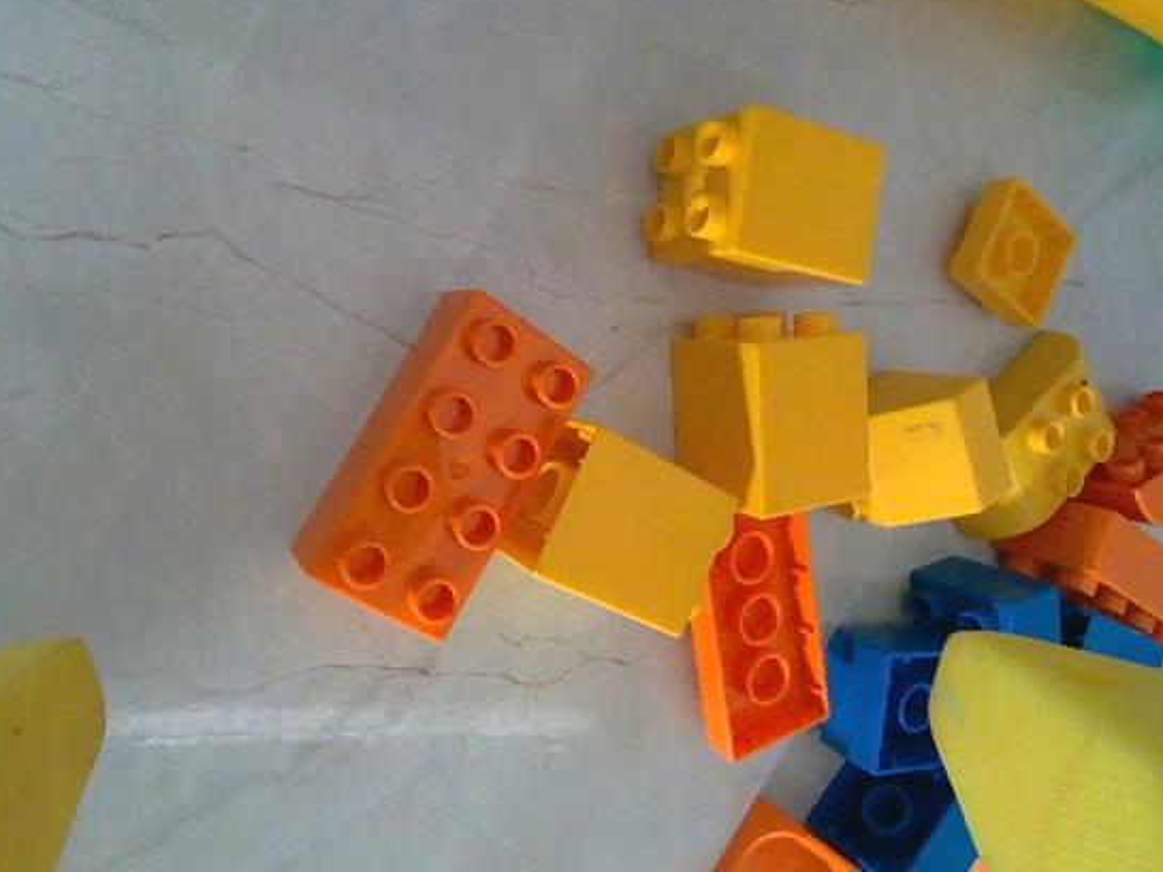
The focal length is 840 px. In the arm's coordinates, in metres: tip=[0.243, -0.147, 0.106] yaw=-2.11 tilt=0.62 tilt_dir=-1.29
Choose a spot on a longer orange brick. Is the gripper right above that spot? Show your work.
Longer orange brick: pixel (1087, 551)
Where the gripper would land: (349, 547)
Error right in the image ≈ 0.203 m
Error up in the image ≈ -0.020 m
Image right, in the arm's axes = (cos(yaw), sin(yaw)) = (cos(-2.11), sin(-2.11)) = (-0.513, -0.858)
Image up, in the arm's axes = (-sin(yaw), cos(yaw)) = (0.858, -0.513)
Move = error right × image right + error up × image up = 0.203 × (-0.513, -0.858) + (-0.020) × (0.858, -0.513) = (-0.121, -0.164) m
New position = tip + move = (0.243, -0.147) + (-0.121, -0.164) = (0.122, -0.311) m
Distance to move = √((-0.121)² + (-0.164)²) = 0.204 m
Lined up (within 0.02 m)? 0.204 ≥ 0.02, so no
